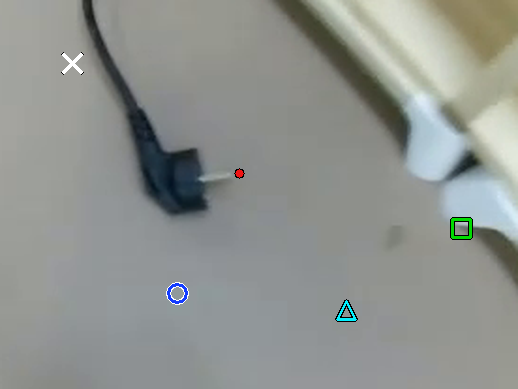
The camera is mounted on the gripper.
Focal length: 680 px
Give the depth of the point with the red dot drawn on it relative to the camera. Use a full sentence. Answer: The range from the camera to the point with the red dot drawn on it is 16.4 inches.
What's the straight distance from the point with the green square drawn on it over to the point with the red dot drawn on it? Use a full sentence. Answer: The distance separating the point with the green square drawn on it and the point with the red dot drawn on it is roughly 5.9 inches.
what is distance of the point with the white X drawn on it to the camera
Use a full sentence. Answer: By my estimate, the point with the white X drawn on it is 16.5 inches from the camera.
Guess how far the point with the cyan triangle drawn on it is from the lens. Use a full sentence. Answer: From the viewpoint of this photo, the point with the cyan triangle drawn on it is 15.8 inches away.
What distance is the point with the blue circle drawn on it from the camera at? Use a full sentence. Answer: From the lens, the point with the blue circle drawn on it is about 15.2 inches away.
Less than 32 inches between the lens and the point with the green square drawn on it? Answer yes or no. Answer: yes
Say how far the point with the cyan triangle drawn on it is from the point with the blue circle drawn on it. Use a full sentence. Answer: Measured in 3D, the distance from the point with the cyan triangle drawn on it to the point with the blue circle drawn on it is 4.0 inches.
